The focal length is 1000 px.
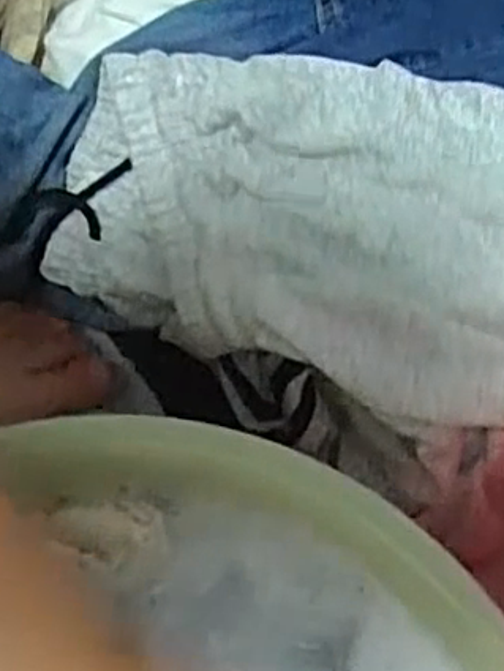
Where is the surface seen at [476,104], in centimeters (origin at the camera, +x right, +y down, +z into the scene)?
(10.7, -11.0, 46.5)

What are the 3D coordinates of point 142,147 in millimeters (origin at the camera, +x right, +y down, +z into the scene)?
(-52, -90, 477)

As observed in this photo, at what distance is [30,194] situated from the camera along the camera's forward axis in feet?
1.695

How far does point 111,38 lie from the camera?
501 millimetres

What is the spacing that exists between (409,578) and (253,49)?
25.5cm

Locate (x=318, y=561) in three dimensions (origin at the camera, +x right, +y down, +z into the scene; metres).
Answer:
(0.028, 0.092, 0.424)

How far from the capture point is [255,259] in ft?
1.484

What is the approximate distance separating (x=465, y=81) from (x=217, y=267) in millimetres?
150

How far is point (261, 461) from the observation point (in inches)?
16.62

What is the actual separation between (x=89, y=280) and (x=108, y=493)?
0.115 metres

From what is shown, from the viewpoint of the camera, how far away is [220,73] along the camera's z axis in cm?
46.7

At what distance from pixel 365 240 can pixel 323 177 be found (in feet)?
0.147

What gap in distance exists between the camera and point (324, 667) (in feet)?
1.381

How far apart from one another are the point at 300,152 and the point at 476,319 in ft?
0.376

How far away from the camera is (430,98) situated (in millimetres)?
468

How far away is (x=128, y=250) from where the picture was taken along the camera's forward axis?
49.1 centimetres

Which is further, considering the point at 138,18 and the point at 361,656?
the point at 138,18

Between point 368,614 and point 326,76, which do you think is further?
point 326,76

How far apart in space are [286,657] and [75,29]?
1.047 ft

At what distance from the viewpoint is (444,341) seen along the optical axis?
432 mm
